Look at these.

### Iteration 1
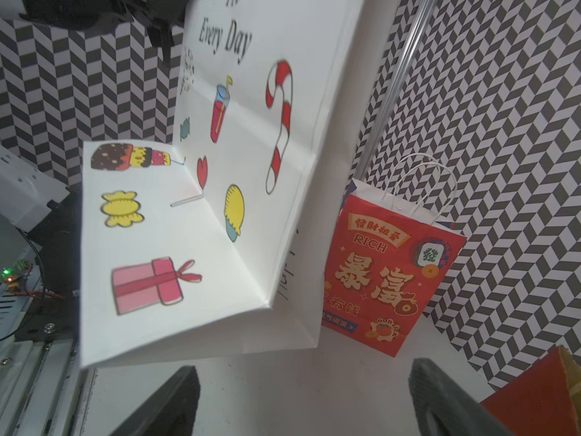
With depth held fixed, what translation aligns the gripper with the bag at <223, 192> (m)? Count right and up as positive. (-0.046, 0.039)

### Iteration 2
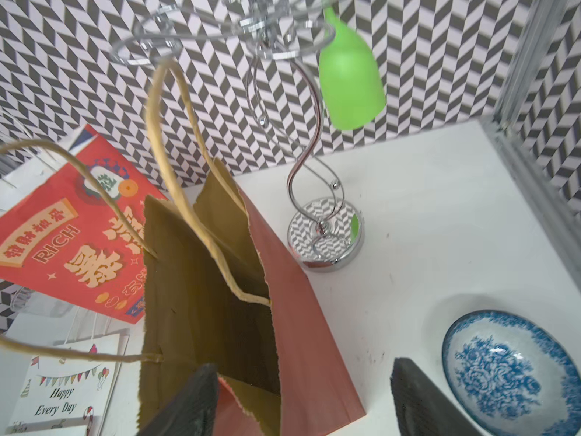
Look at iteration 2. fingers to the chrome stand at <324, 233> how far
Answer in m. 0.357

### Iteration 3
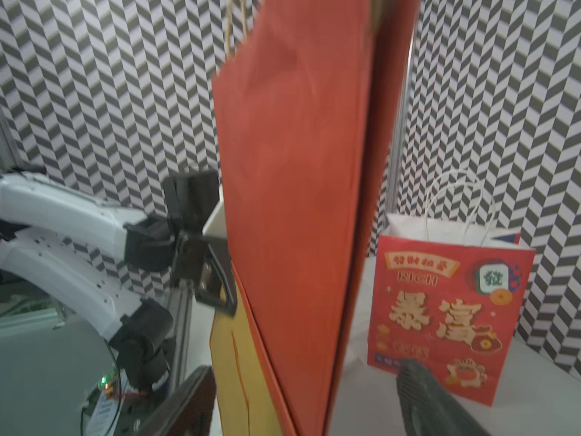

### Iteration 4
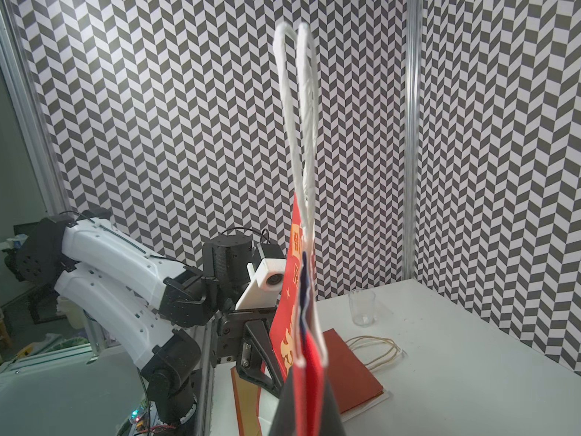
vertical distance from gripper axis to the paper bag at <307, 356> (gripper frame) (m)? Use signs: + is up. 0.023
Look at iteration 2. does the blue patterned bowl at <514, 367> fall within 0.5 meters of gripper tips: yes
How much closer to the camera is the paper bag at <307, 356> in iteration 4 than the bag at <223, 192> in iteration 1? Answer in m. 0.079
